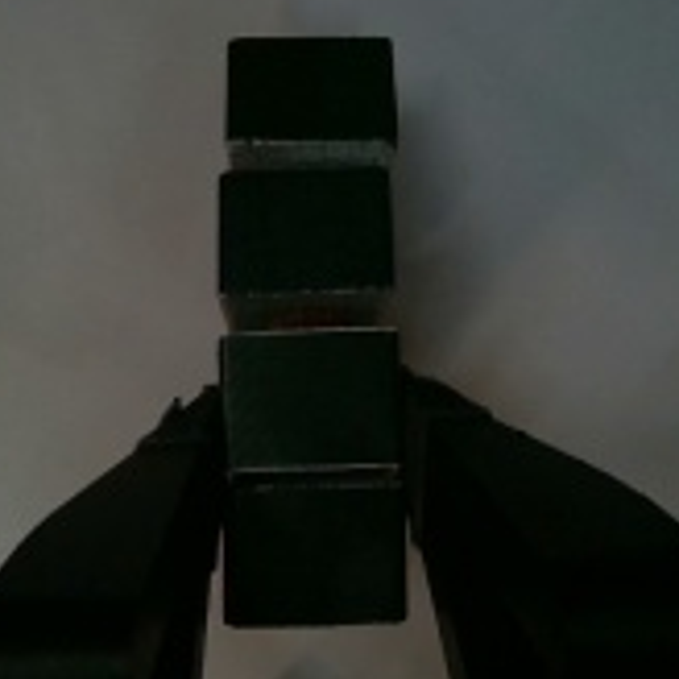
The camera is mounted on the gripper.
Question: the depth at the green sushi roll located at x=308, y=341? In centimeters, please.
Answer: I'd estimate 12.9 cm.

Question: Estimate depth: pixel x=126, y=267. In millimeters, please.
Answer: Roughly 204 mm from the viewpoint.

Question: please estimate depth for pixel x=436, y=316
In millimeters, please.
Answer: Looks like 185 mm.

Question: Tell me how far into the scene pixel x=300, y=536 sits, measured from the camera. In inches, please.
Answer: Looks like 5.0 in.

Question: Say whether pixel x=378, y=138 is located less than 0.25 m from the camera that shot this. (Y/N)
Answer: Y

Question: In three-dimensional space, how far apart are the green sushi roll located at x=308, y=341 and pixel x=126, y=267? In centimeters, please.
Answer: Close to 9.9 cm.

